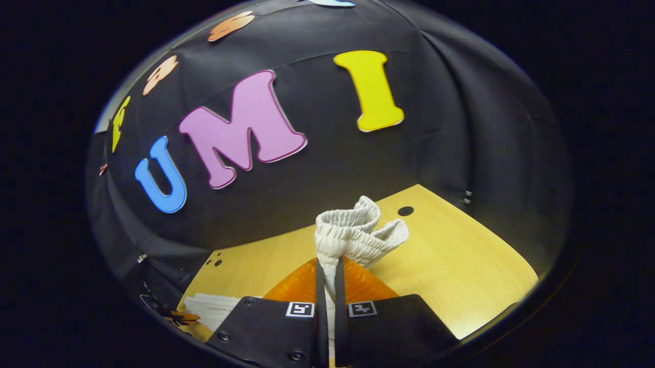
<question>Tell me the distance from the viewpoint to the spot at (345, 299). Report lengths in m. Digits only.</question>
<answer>0.067</answer>
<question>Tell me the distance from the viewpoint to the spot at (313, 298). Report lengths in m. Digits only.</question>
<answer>0.067</answer>
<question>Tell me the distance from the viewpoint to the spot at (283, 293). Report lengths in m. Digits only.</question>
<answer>0.071</answer>
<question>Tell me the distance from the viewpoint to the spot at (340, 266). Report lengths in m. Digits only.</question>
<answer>0.105</answer>
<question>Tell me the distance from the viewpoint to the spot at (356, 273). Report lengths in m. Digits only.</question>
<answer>0.093</answer>
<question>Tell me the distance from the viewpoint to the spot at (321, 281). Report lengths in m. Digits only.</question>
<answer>0.085</answer>
